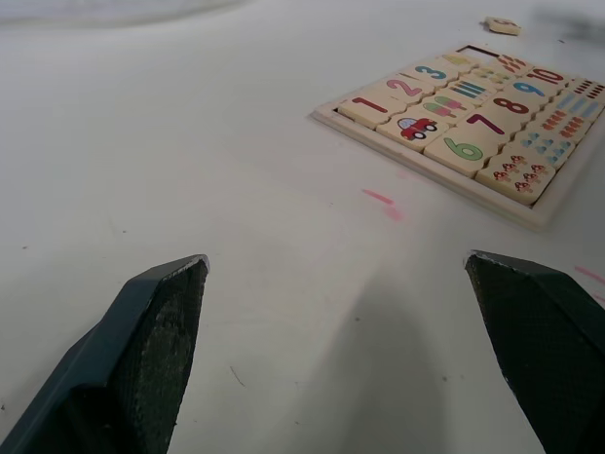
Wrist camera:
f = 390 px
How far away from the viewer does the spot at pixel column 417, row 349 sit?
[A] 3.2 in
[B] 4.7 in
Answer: B
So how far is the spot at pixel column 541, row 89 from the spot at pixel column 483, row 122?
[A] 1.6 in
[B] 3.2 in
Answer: B
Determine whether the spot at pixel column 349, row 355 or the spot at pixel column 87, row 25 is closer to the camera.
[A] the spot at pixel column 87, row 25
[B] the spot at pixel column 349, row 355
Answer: B
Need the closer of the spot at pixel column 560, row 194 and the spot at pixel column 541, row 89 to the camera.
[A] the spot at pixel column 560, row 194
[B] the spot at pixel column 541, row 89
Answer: A
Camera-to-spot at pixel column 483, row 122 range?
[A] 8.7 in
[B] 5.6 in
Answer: A
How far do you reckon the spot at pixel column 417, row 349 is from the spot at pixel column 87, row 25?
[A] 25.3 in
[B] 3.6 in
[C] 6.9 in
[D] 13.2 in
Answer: D
